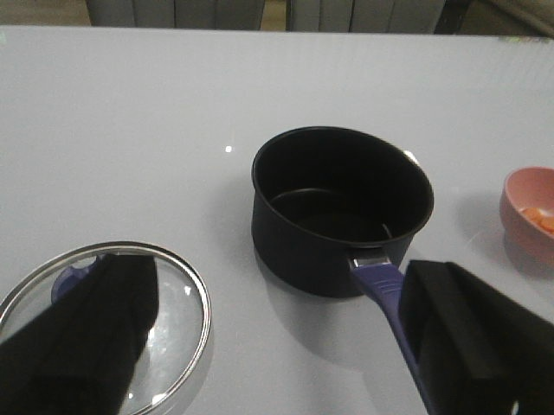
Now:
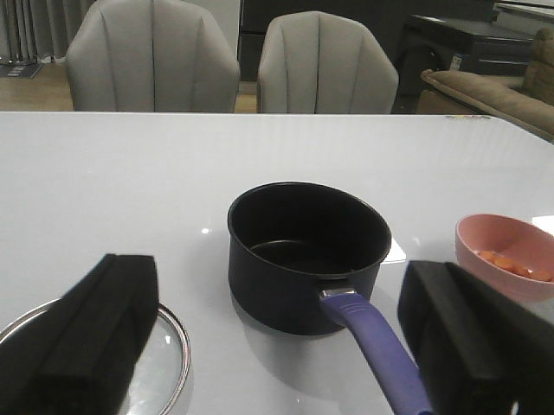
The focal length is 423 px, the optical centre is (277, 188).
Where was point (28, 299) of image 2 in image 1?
[45, 245]
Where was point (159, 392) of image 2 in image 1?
[179, 352]
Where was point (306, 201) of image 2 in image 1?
[339, 149]
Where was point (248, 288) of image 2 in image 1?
[272, 247]
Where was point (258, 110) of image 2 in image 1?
[287, 25]
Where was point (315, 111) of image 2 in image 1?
[350, 26]
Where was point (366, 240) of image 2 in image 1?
[403, 196]
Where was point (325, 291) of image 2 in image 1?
[356, 260]
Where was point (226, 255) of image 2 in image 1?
[249, 202]
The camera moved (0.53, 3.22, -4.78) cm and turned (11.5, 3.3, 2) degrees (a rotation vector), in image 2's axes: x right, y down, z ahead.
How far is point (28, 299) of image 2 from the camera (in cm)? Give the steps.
Match in image 1: (45, 245)
Lens distortion: small
Without the rotation = (45, 245) rotated by (-11.5, -3.3, -2) degrees = (3, 348)
Disparity in y = 348 - 299 = 49 px
Pixels from centre = 348 - 188 = 160 px
Depth = (focal length * move down - pixels from centre * move ahead) / disparity = (423 * 3.22 - 160 * (-4.78)) / 49 = (1362.06 - (-764.8)) / 49 = 2126.86 / 49 = 43.4 cm
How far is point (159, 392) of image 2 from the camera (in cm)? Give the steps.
Match in image 1: (179, 352)
Lens distortion: small
Without the rotation = (179, 352) rotated by (-11.5, -3.3, -2) degrees = (149, 468)
Disparity in y = 468 - 392 = 76 px
Pixels from centre = 468 - 188 = 280 px
Depth = (focal length * move down - pixels from centre * move ahead) / disparity = (423 * 3.22 - 280 * (-4.78)) / 76 = (1362.06 - (-1338.4)) / 76 = 2700.46 / 76 = 35.5 cm
